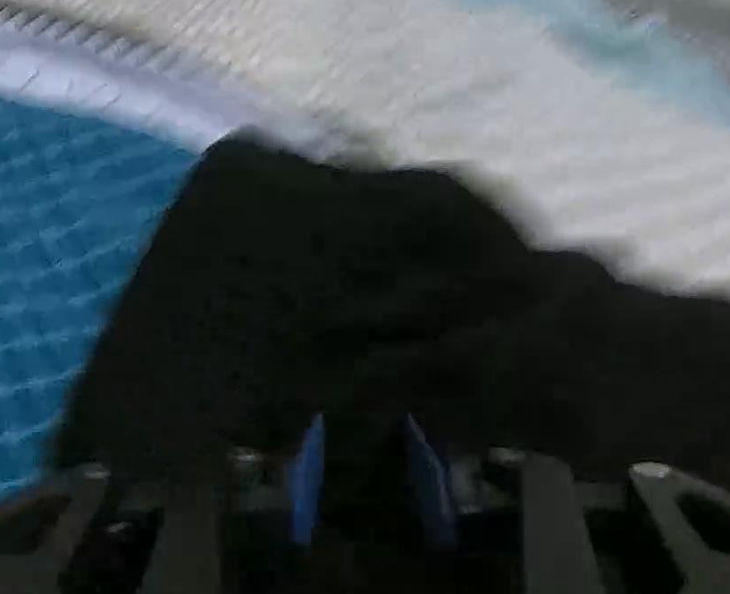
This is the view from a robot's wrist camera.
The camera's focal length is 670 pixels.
In camera coordinates, the point at (454, 84) has a depth of 358 mm.
The distance between the camera and the point at (632, 89) comes out to 486 mm.
From the viewpoint of this photo, the point at (35, 366) is 161 mm away.
The real-world distance between the point at (35, 366) and the point at (454, 84) is approximately 276 mm.
The nearer to the camera, of the point at (441, 58) and the point at (9, 8), is the point at (9, 8).
As for the point at (504, 27) and the point at (209, 98), the farther away is the point at (504, 27).
The point at (504, 27) lies at a distance from the point at (209, 98) of about 286 mm.
